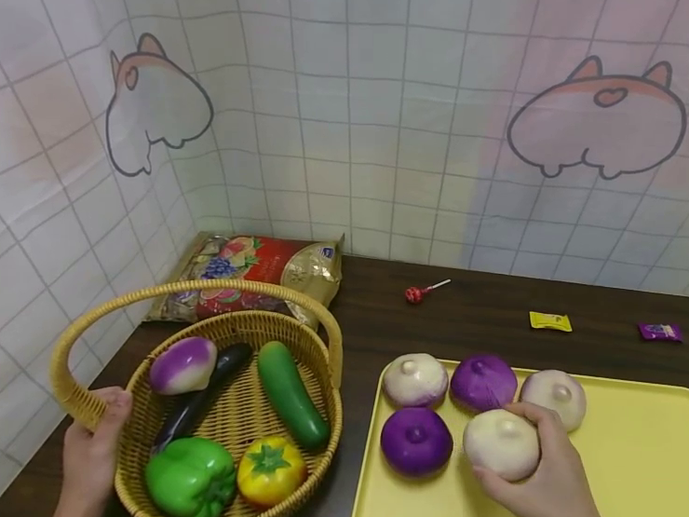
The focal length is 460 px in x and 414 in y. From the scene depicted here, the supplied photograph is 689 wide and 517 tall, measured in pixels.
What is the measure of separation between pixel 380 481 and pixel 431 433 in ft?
0.262

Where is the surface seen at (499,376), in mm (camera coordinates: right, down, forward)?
(187, 158, 548)

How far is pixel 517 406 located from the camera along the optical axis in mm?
472

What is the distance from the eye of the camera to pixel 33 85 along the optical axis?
1.468 feet

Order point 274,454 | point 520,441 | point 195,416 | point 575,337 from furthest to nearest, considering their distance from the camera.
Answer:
point 575,337 > point 195,416 > point 274,454 > point 520,441

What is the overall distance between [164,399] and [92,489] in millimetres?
141

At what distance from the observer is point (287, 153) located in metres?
0.702

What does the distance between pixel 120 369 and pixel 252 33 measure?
0.517 metres

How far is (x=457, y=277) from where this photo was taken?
0.769 meters

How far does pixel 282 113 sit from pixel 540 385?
51.7 cm

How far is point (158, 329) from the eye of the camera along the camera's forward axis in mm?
726

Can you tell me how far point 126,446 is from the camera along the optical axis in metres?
0.521

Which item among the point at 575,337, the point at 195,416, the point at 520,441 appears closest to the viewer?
the point at 520,441

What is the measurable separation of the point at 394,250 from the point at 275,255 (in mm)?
201

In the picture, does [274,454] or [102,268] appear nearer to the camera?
[274,454]

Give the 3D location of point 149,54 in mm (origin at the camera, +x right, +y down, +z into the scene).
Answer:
(-242, -284, 603)

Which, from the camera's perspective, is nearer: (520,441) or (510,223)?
(520,441)

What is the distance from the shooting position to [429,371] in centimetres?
56.5

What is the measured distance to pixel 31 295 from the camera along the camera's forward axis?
513 mm

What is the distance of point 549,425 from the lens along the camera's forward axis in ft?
1.462

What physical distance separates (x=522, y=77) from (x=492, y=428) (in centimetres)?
43.4

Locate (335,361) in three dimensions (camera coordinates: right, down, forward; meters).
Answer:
(-0.008, 0.122, 0.510)
